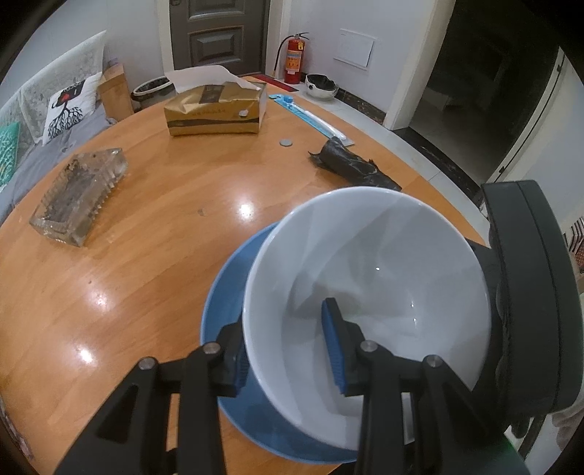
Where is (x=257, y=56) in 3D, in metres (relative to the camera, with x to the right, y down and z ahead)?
(-0.323, -1.780, 1.508)

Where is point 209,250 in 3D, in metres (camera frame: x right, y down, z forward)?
(-0.082, 0.003, 0.213)

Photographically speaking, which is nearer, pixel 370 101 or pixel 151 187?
pixel 151 187

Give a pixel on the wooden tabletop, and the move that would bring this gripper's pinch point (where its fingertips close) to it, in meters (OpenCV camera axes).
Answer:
(146, 234), offset (-0.164, -0.049, 0.084)

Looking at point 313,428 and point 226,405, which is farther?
point 226,405

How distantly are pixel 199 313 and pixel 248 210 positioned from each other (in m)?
0.12

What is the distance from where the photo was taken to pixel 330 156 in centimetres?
26.5

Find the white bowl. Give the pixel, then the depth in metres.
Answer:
[365, 263], 0.137 metres

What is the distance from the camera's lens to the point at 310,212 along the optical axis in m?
0.10

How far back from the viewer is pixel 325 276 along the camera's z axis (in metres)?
0.13

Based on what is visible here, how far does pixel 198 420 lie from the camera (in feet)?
0.15

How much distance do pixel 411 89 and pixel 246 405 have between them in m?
1.65

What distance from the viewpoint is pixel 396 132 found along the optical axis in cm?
130.5

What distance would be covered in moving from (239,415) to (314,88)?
1.75 meters

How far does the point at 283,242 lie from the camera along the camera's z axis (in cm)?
9.8

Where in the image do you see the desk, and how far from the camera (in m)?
[146, 256], 0.201 m

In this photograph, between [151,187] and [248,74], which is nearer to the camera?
[151,187]

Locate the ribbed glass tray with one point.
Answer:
(79, 194)

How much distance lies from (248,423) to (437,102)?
3.14 metres

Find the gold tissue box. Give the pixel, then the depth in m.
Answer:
(215, 113), 0.278 m

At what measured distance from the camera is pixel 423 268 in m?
0.12

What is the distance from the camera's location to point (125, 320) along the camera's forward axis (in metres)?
0.17

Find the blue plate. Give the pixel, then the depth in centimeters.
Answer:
(226, 285), 15.8 centimeters
